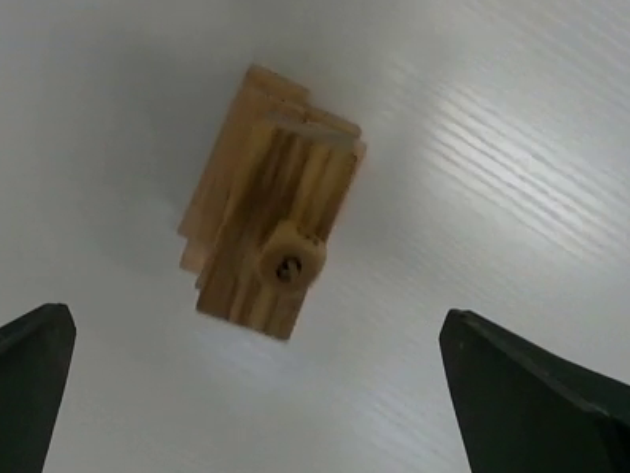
Query: Tell me the distance between the camera and the point at [96, 332].
Result: 28.4 centimetres
Query: In this picture, how far from the camera is the point at [75, 243]?
Result: 27.0 centimetres
Query: Depth of the point at [421, 300] from the viewer?
Result: 27.1 centimetres
Query: Give the 3D distance separating the point at [481, 111] and the point at [343, 129].
Result: 5.4 centimetres
